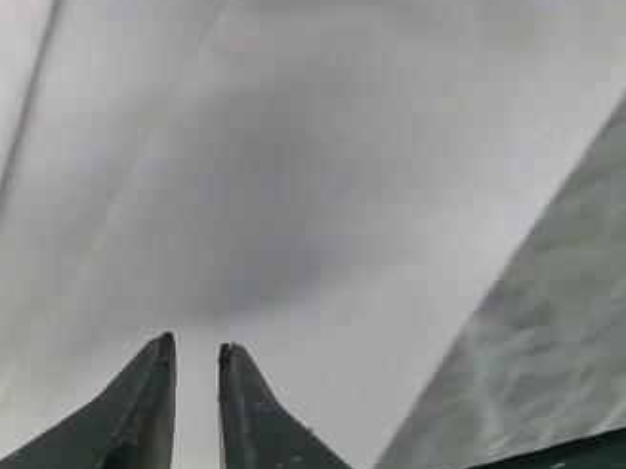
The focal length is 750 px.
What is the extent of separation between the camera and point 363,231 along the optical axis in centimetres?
19.1

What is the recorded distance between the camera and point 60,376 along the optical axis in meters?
0.178

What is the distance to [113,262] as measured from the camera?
170mm

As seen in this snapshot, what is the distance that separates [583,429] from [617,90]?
117 millimetres

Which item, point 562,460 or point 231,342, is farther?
point 562,460

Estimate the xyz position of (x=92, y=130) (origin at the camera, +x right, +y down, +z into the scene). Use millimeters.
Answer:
(-46, -22, 154)

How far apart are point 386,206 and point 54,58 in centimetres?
8.7

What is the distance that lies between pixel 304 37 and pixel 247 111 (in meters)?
0.020

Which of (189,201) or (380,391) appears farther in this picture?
(380,391)

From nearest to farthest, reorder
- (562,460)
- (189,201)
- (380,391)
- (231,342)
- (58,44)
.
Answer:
(58,44) < (189,201) < (231,342) < (380,391) < (562,460)

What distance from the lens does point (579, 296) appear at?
0.228m

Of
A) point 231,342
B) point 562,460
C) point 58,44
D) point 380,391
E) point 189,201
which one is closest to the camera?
point 58,44

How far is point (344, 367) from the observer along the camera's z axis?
20.8 cm

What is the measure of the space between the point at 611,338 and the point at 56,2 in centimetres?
19.0

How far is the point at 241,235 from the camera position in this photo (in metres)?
0.179

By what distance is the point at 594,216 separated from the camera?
21.6 cm

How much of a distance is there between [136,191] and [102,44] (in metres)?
0.033

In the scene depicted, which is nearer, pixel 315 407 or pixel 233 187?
pixel 233 187

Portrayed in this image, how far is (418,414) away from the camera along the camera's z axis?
227 millimetres

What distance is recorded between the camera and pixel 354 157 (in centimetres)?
18.1

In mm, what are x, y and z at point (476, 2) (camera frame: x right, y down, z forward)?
(36, -51, 173)

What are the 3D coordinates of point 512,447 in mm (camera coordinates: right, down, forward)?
(64, 69, 247)
